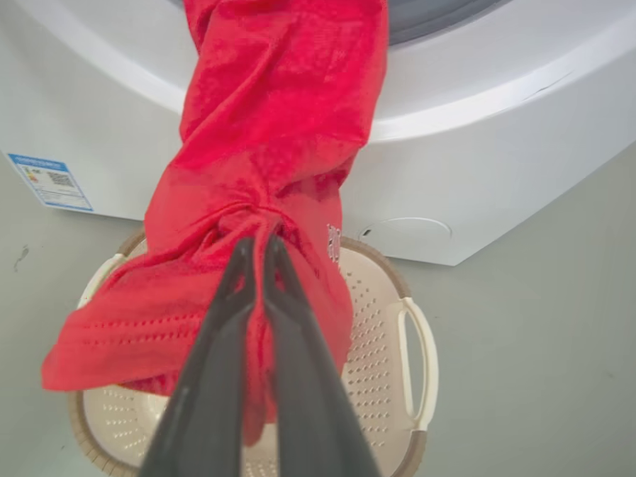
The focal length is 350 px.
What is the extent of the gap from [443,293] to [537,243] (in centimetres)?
21.9

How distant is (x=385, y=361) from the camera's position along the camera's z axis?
0.38 m

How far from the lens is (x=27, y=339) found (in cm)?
39.1

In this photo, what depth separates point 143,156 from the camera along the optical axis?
1.148 feet

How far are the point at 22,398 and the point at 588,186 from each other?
3.268 ft

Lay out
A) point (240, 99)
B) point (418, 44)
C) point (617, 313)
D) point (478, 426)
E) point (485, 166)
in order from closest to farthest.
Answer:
point (240, 99) → point (418, 44) → point (485, 166) → point (478, 426) → point (617, 313)

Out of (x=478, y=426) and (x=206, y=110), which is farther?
(x=478, y=426)

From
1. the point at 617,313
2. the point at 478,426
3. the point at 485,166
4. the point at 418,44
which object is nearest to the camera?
the point at 418,44

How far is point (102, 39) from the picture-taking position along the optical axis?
254 mm

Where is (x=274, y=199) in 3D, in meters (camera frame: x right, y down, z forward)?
(-0.019, -0.017, 0.150)

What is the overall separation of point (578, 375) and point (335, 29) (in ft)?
1.95

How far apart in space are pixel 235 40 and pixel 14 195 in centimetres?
49.6

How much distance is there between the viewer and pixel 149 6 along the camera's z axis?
237mm

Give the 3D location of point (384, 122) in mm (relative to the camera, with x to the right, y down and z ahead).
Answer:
(59, -105, 325)

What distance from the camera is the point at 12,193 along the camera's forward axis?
46.4 cm

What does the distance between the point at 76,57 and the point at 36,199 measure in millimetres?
329

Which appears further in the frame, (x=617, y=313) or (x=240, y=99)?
(x=617, y=313)

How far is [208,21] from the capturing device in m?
0.20

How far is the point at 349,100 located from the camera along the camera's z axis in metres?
0.20

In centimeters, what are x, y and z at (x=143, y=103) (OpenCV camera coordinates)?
(-15.4, -12.0, 28.9)

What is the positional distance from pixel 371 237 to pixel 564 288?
1.192 ft

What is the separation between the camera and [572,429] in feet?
1.68

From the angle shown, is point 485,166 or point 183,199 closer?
point 183,199
